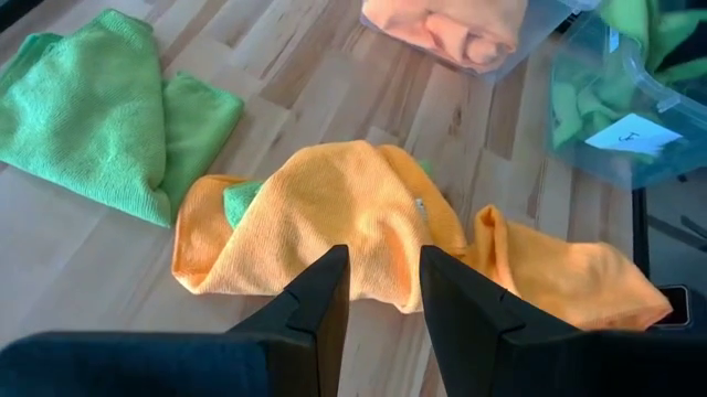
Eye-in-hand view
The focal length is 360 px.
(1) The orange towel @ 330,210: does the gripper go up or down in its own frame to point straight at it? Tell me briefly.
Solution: The gripper should go down.
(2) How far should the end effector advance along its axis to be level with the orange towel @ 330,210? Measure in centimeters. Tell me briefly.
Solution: Estimated 18.5 cm.
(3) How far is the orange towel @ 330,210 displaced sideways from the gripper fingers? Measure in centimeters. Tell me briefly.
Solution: Roughly 3.2 cm left.
